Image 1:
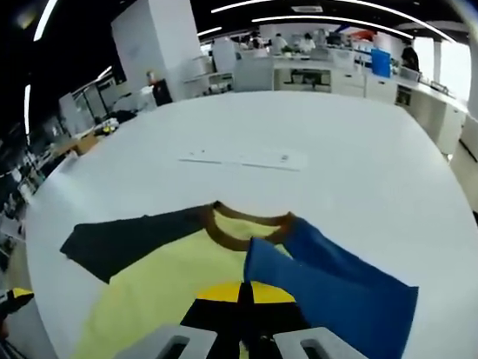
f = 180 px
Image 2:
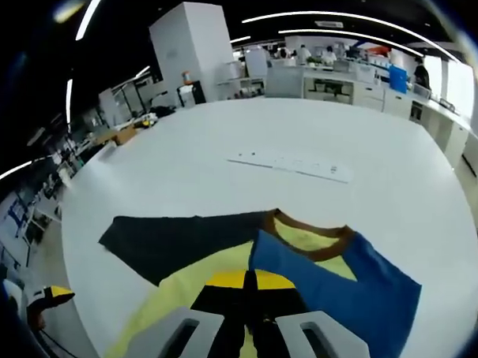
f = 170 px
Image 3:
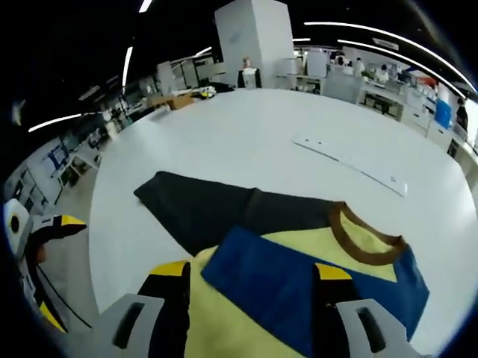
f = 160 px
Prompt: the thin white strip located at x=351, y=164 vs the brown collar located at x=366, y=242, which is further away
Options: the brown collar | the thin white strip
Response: the thin white strip

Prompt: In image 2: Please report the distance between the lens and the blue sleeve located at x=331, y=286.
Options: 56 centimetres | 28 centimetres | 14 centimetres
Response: 14 centimetres

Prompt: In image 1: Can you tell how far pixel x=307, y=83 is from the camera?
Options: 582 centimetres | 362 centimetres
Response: 362 centimetres

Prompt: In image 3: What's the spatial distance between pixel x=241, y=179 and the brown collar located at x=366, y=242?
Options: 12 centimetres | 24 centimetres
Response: 24 centimetres

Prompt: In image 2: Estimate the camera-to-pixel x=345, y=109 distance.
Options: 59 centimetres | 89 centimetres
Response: 59 centimetres

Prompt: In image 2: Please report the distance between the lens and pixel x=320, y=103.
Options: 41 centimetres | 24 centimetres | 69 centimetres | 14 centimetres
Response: 69 centimetres

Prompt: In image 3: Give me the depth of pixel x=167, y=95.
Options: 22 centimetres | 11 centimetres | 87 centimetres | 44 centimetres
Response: 87 centimetres

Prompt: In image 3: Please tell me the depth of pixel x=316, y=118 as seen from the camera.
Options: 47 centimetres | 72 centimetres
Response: 47 centimetres

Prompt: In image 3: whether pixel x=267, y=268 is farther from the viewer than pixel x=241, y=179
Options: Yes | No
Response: No

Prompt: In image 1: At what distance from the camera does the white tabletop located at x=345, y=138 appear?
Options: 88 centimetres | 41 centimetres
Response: 41 centimetres

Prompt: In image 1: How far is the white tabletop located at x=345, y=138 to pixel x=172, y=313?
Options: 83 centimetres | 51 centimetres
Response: 51 centimetres

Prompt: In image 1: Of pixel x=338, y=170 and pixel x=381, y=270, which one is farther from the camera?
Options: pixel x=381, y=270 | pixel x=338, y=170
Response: pixel x=338, y=170

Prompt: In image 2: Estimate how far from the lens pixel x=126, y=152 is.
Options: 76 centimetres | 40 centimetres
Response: 76 centimetres

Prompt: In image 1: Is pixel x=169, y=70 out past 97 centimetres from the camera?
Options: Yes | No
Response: Yes

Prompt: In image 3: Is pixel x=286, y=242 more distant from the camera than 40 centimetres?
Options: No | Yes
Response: No

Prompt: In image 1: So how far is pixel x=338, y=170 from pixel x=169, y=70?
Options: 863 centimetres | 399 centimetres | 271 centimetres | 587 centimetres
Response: 271 centimetres

